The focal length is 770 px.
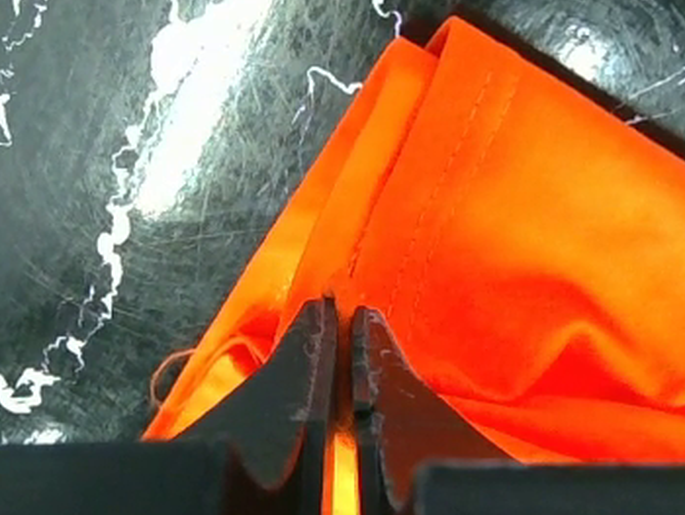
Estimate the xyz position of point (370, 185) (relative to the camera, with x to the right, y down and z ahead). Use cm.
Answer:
(0.7, -1.7, 18.1)

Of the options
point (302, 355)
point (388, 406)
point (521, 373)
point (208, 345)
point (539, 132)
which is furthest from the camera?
point (208, 345)

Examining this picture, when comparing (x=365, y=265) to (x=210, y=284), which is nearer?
(x=365, y=265)

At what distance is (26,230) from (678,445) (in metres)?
0.181

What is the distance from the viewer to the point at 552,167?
6.85 inches

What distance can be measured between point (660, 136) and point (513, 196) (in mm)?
37

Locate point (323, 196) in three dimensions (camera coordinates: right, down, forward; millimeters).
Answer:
(-4, -15, 188)

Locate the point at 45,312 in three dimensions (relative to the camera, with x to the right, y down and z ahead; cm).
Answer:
(-8.6, 1.6, 22.2)

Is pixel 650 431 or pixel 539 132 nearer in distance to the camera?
pixel 539 132

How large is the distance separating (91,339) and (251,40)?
0.103m

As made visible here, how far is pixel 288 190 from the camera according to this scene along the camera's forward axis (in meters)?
0.194

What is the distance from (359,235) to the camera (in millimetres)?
186

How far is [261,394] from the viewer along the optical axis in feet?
0.326

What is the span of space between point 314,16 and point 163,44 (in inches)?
1.46

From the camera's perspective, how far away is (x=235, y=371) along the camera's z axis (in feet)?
0.711

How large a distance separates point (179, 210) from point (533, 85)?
9.5 centimetres

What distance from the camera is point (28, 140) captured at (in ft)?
0.646

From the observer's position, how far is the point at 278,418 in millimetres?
92

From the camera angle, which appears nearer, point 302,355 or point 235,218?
point 302,355

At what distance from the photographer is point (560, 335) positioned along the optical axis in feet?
0.612

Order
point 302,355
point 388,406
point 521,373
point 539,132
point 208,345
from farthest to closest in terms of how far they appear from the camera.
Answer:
1. point 208,345
2. point 521,373
3. point 539,132
4. point 302,355
5. point 388,406

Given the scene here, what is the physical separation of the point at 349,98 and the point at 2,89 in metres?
0.088

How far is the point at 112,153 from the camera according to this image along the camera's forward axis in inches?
7.69
